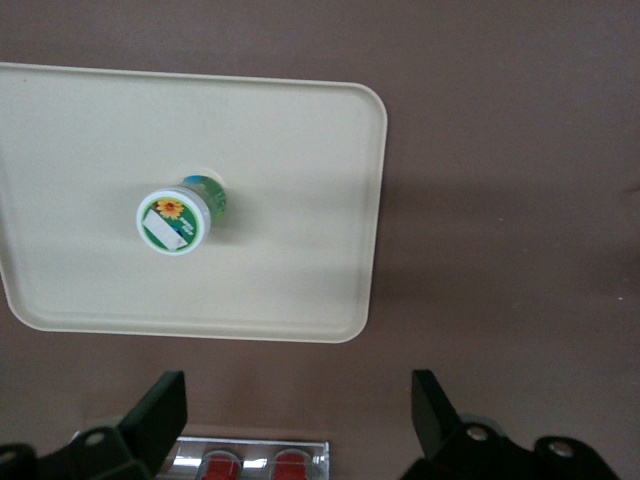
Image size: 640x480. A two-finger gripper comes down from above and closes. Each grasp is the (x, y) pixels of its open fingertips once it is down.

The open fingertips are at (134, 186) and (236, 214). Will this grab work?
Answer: Yes

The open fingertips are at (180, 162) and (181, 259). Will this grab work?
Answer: Yes

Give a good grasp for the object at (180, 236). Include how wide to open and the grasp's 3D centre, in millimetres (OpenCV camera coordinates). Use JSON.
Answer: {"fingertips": [[152, 179], [212, 247]], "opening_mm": 76, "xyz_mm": [-122, -23, 332]}

